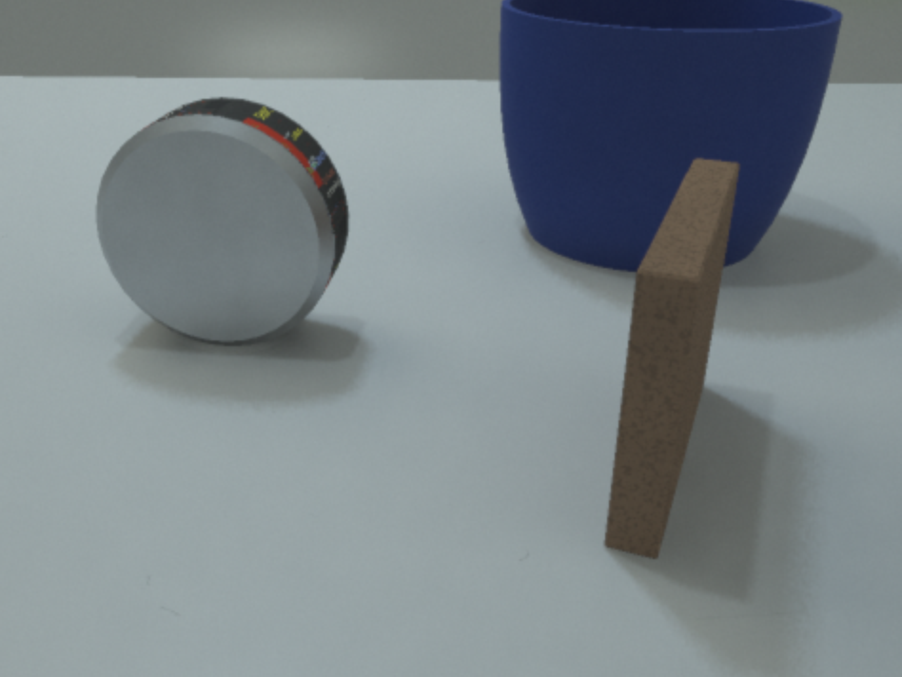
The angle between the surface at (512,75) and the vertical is 2°.
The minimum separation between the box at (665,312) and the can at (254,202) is 11.2 centimeters.
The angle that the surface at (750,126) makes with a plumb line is 4°.
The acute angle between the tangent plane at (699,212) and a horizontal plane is 0°.
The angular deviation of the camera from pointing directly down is 63°.
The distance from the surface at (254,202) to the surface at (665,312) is 15.6 centimeters.
